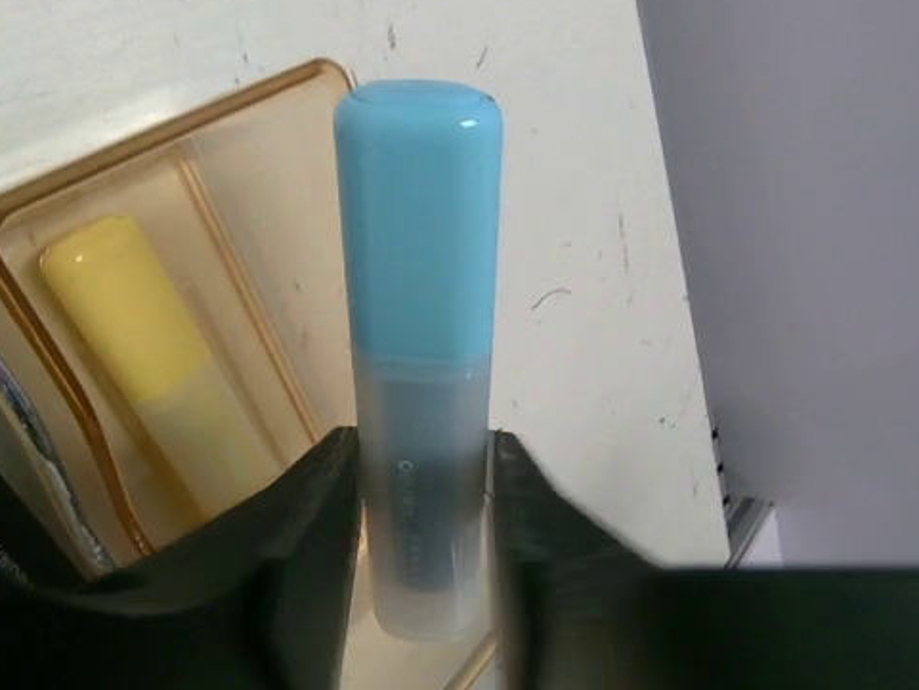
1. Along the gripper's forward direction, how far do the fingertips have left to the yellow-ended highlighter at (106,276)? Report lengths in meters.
0.037 m more.
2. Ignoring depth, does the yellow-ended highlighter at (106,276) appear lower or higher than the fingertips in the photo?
In the photo, the yellow-ended highlighter at (106,276) appears higher than the fingertips.
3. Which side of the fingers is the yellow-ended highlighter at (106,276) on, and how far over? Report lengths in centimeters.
7.1 cm left or so.
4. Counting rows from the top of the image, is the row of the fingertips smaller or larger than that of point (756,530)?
The row number is smaller for the fingertips.
